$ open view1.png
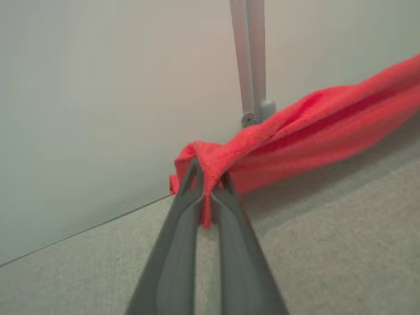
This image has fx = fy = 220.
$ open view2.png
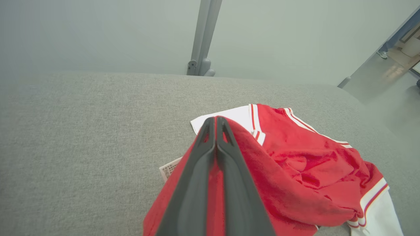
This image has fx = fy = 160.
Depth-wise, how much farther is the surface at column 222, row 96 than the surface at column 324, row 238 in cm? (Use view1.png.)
29.8
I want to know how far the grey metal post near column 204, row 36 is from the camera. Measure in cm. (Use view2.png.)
59.6
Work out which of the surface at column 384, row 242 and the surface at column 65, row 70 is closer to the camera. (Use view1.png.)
surface at column 384, row 242
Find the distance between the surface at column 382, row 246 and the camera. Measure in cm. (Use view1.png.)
14.1
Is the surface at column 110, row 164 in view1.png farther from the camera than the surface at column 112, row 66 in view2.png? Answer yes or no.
no
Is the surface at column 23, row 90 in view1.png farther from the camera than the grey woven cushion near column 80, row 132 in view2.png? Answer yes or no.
yes
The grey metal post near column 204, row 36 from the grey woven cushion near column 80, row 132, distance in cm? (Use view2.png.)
52.4
